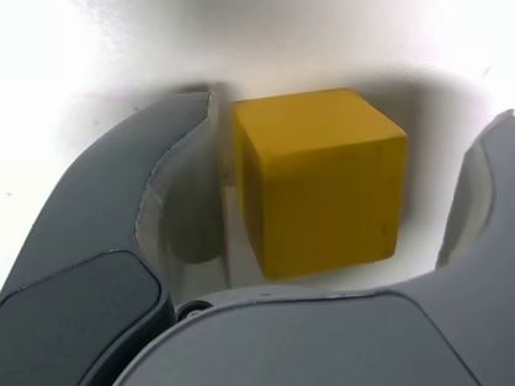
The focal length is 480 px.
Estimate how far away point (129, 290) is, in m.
0.07
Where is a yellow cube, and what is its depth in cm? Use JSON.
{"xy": [320, 177], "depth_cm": 11.9}
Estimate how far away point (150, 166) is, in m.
0.09
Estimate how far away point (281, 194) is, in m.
0.12
